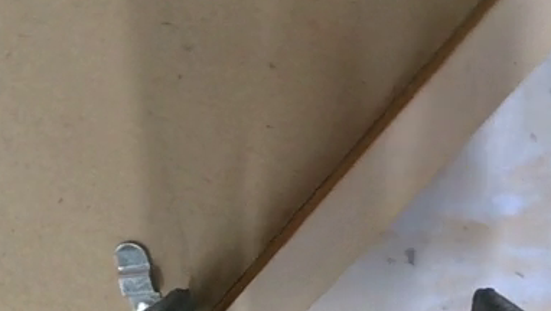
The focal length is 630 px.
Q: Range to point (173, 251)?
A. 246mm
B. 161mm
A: B
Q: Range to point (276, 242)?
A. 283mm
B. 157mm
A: B
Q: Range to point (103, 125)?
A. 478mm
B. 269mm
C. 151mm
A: C
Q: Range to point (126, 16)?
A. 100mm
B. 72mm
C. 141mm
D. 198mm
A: C
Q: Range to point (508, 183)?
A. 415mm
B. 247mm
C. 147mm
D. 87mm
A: C
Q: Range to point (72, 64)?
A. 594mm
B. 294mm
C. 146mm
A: C
